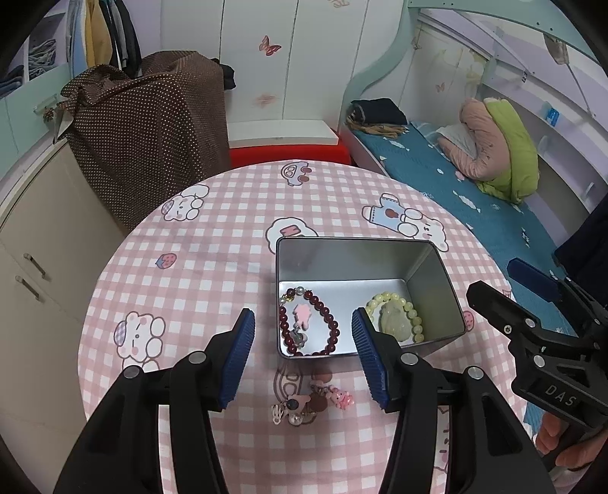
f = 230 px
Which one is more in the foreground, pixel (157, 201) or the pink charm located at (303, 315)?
pink charm located at (303, 315)
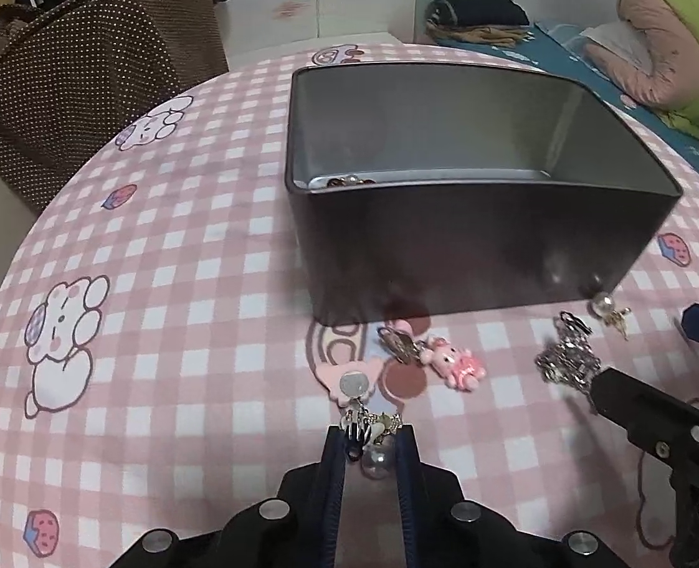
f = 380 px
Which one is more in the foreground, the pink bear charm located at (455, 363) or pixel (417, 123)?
pink bear charm located at (455, 363)
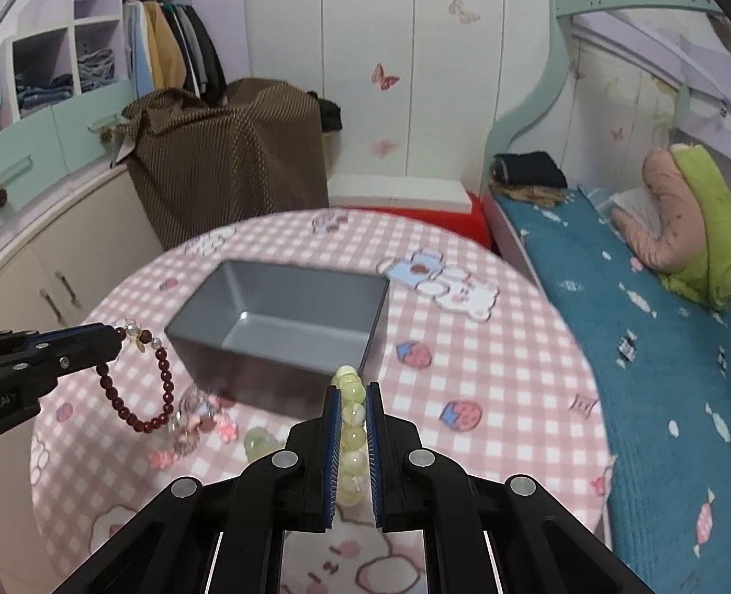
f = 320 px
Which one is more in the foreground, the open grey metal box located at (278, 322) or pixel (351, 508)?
pixel (351, 508)
